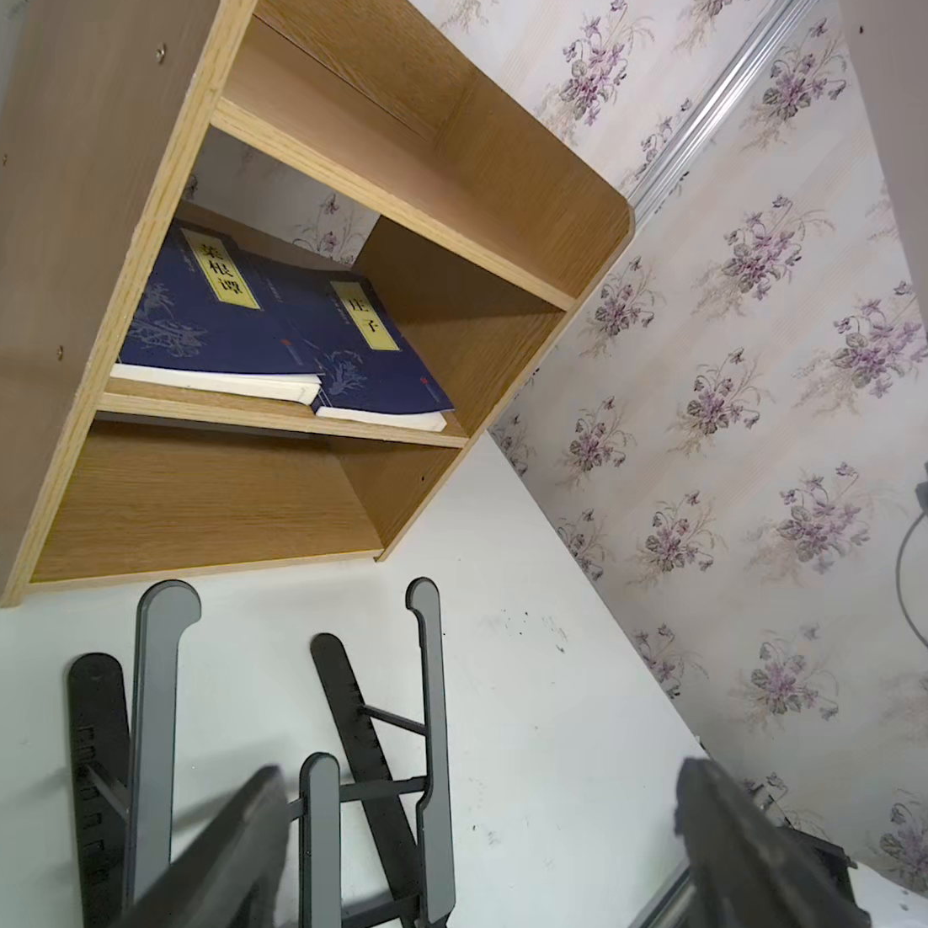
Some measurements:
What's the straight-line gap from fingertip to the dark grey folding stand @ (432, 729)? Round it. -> approx. 13 inches
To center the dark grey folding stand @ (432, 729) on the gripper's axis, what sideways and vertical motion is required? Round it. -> 2 inches left; 9 inches down
